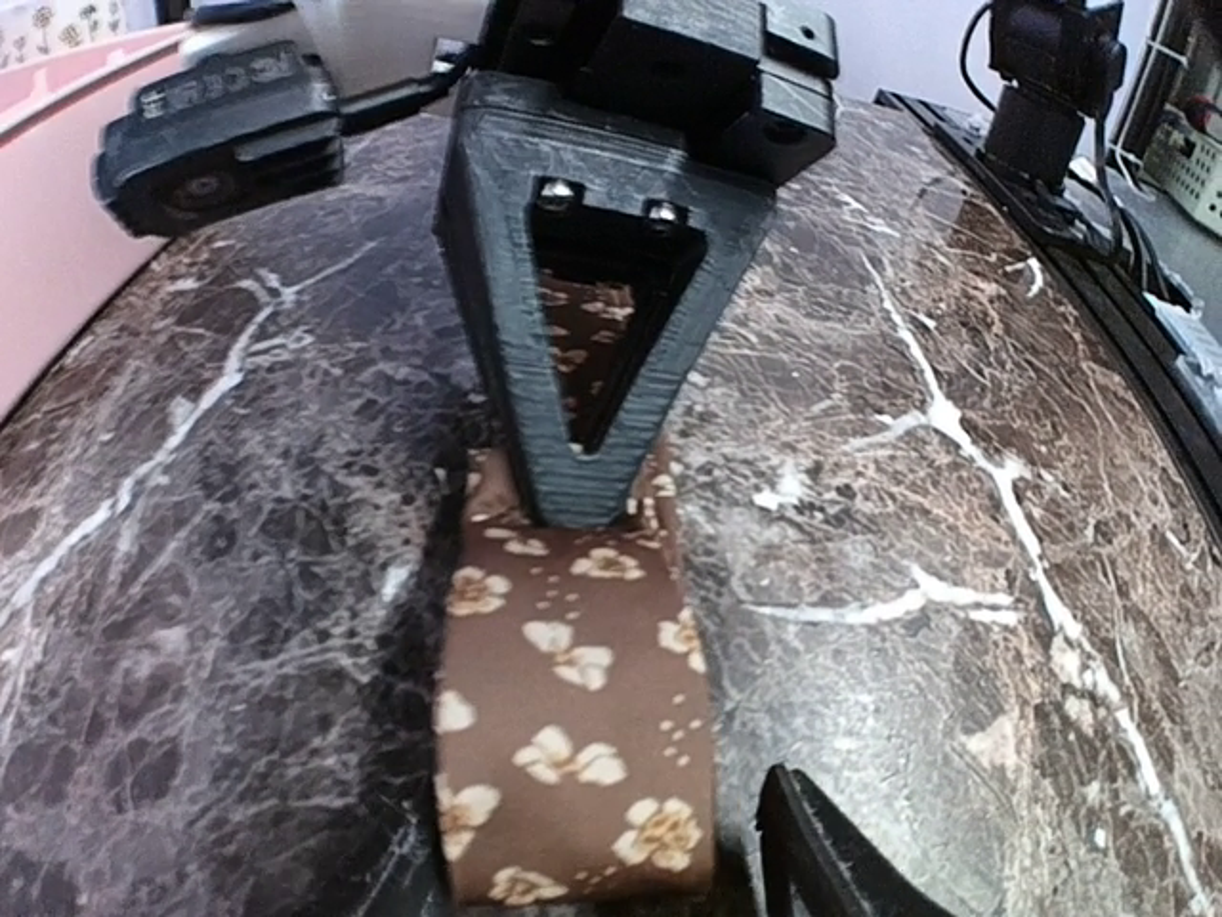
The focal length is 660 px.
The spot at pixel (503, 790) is 0.033 m above the tabletop.
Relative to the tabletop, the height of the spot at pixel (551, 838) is 0.030 m.
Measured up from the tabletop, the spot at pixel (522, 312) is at 0.048 m.
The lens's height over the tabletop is 0.116 m.
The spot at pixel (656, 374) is 0.036 m above the tabletop.
